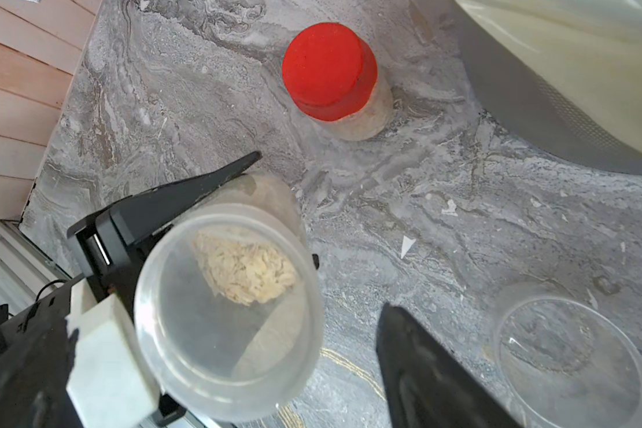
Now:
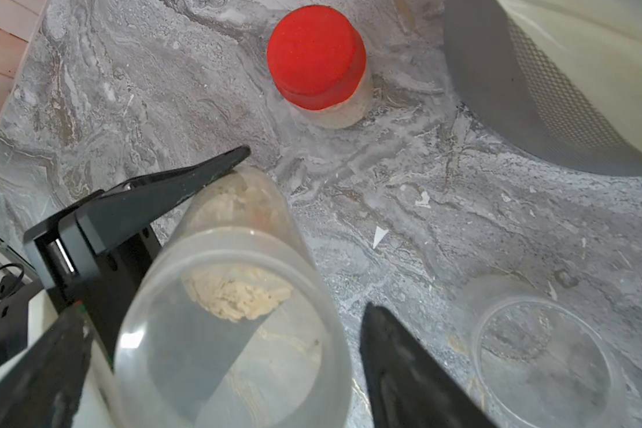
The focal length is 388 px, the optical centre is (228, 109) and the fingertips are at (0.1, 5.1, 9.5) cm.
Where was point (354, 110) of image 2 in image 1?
[373, 120]
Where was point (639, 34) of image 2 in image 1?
[575, 25]
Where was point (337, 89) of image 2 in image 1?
[349, 99]
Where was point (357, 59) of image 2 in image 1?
[366, 69]
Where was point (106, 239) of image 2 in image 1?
[135, 233]
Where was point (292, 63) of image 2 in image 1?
[305, 77]
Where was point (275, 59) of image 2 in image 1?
[290, 75]
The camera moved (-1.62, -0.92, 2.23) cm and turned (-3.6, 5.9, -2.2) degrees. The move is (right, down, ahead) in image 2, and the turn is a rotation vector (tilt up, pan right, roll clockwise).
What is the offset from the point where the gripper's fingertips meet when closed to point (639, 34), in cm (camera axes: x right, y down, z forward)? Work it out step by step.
In image 1: (575, 25)
Lens distortion: small
Without the rotation = (575, 25) rotated by (3.6, -5.9, 2.2) degrees = (516, 19)
Parallax in x = 516 - 639 = -123 px
Pixels from centre = 516 - 228 = 288 px
Depth = (focal length · move right - pixels from centre · move ahead) / parallax = (388 · (-1.62) - 288 · 2.23) / (-123) = (-628.56 - 642.24) / (-123) = -1270.8 / (-123) = 10.3 cm
Right of the camera = (x - centre x) · depth / focal length = (639 - 228) · 10.3 / 388 = 10.9 cm
Down from the camera = (y - centre y) · depth / focal length = (34 - 109) · 10.3 / 388 = -2.0 cm
Offset = (right, down, depth) - fingertips = (10.9, -2.0, 10.3) - (0.1, 5.1, 9.5) = (10.8, -7.1, 0.8) cm
Would the fingertips close on that exact spot? no
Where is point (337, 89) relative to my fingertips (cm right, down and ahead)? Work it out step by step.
In image 1: (349, 99)
Lens distortion: small
Without the rotation = (349, 99) rotated by (3.6, -5.9, 2.2) degrees = (307, 79)
Parallax in x = 307 - 337 = -30 px
Pixels from centre = 307 - 228 = 79 px
Depth = (focal length · move right - pixels from centre · move ahead) / parallax = (388 · (-1.62) - 79 · 2.23) / (-30) = (-628.56 - 176.17) / (-30) = -804.73 / (-30) = 26.8 cm
Right of the camera = (x - centre x) · depth / focal length = (337 - 228) · 26.8 / 388 = 7.5 cm
Down from the camera = (y - centre y) · depth / focal length = (89 - 109) · 26.8 / 388 = -1.4 cm
Offset = (right, down, depth) - fingertips = (7.5, -1.4, 26.8) - (0.1, 5.1, 9.5) = (7.4, -6.5, 17.3) cm
Would the fingertips close on that exact spot? no
